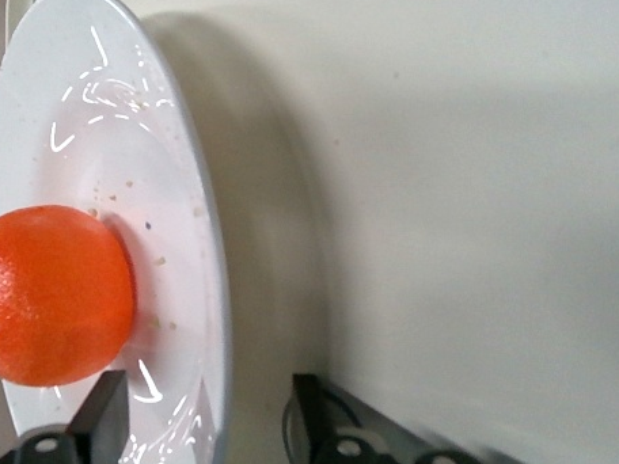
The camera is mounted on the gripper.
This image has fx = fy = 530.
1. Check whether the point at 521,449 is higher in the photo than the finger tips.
No.
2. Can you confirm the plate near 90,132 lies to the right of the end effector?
no
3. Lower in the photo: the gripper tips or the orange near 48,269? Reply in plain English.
The gripper tips are lower in the photo.
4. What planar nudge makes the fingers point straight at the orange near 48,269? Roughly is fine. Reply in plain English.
The lateral and vertical move bringing the gripper in line with the orange near 48,269 is 0.06 metres left and 0.04 metres up.
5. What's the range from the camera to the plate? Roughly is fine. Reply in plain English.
From the viewpoint of this photo, the plate is 0.22 metres away.
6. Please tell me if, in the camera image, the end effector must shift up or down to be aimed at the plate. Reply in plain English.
Per the wrist feed, pointing the jaws at the plate needs a move up.
